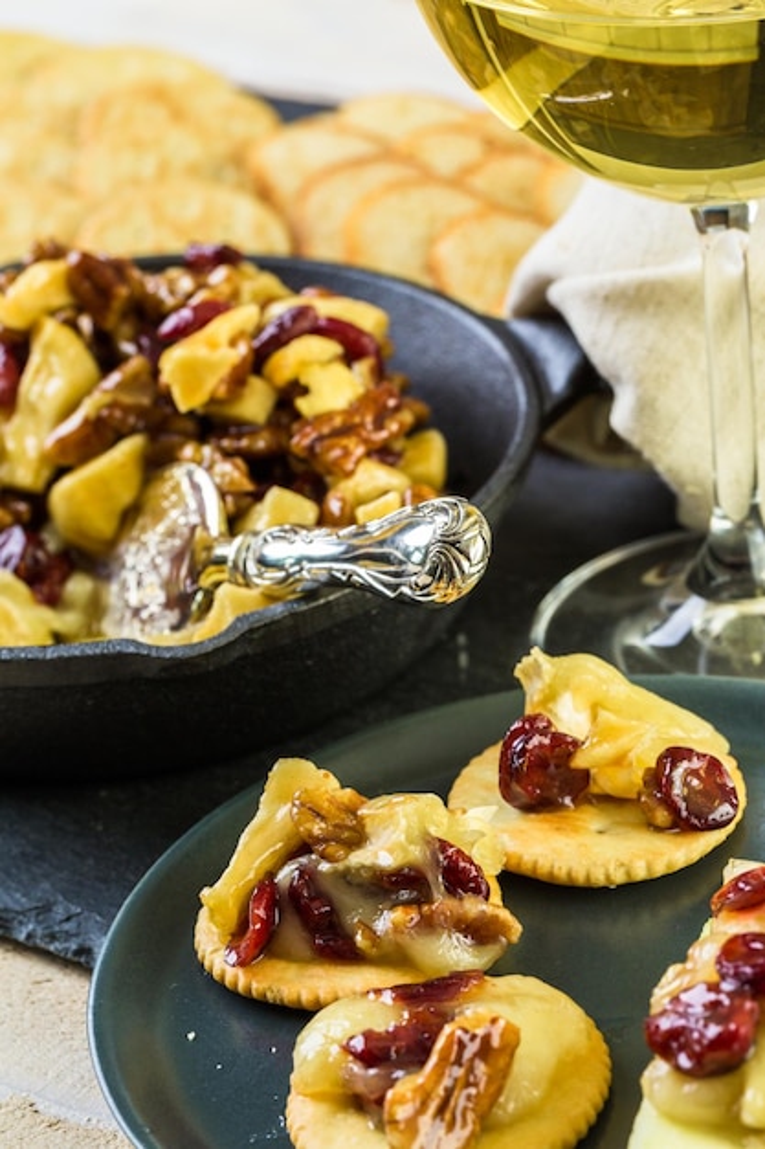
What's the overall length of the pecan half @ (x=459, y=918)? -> about 2.0 cm
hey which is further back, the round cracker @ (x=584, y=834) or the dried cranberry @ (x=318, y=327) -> the dried cranberry
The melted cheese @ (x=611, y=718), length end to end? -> about 3.9 cm
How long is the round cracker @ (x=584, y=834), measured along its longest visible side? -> about 4.3 cm
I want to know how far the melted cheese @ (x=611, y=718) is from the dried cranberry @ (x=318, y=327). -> about 13.6 cm
